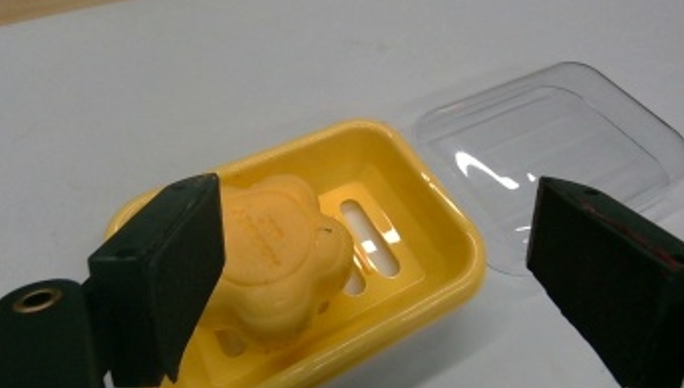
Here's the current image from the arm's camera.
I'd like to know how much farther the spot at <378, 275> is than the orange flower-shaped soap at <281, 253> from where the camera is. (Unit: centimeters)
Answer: 3.8 cm.
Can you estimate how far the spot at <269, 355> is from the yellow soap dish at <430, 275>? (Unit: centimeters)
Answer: 7.2 cm.
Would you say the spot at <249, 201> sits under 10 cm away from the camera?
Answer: No.
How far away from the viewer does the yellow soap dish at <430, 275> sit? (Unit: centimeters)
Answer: 18.3 cm.
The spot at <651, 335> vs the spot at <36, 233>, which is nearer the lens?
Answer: The spot at <651, 335>.
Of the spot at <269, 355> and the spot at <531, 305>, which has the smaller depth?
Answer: The spot at <269, 355>.
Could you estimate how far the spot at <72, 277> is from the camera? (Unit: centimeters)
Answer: 18.4 cm.
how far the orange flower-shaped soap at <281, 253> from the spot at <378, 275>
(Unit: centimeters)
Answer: 5.4 cm.
